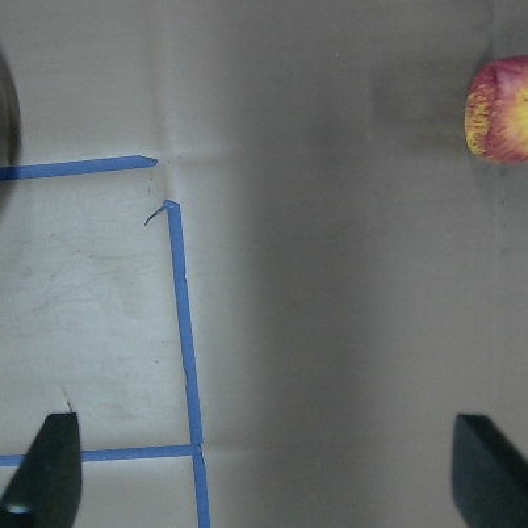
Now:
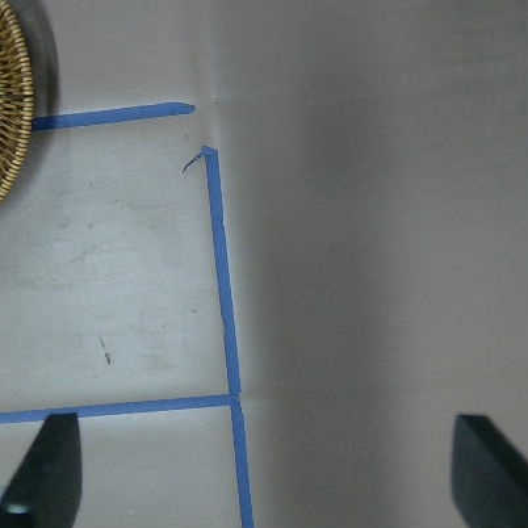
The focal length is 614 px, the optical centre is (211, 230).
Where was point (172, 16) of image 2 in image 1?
[134, 70]
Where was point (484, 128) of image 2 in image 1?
[447, 186]
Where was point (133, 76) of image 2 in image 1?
[95, 129]
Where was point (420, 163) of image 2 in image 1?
[383, 220]
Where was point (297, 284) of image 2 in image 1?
[259, 337]
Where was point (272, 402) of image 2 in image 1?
[234, 453]
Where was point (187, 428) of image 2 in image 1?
[148, 477]
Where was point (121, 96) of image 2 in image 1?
[83, 149]
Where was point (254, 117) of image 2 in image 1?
[216, 172]
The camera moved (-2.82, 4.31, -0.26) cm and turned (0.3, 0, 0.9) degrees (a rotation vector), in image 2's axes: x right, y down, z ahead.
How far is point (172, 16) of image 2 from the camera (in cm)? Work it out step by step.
Same point in image 1: (134, 70)
Lens distortion: small
Corrected for the turn = (134, 70) rotated by (-0.3, 0, -0.9) degrees = (132, 75)
Disparity in y = 75 - 16 = 59 px
Pixels from centre = 75 - 230 = -155 px
Depth = (focal length * move down - pixels from centre * move ahead) / disparity = (614 * 4.31 - (-155) * (-0.26)) / 59 = (2646.34 - 40.3) / 59 = 2606.04 / 59 = 44.2 cm
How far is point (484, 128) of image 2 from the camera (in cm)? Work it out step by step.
Same point in image 1: (447, 186)
Lens distortion: small
Corrected for the turn = (447, 186) rotated by (-0.3, 0, -0.9) degrees = (446, 186)
Disparity in y = 186 - 128 = 58 px
Pixels from centre = 186 - 230 = -44 px
Depth = (focal length * move down - pixels from centre * move ahead) / disparity = (614 * 4.31 - (-44) * (-0.26)) / 58 = (2646.34 - 11.44) / 58 = 2634.9 / 58 = 45.4 cm
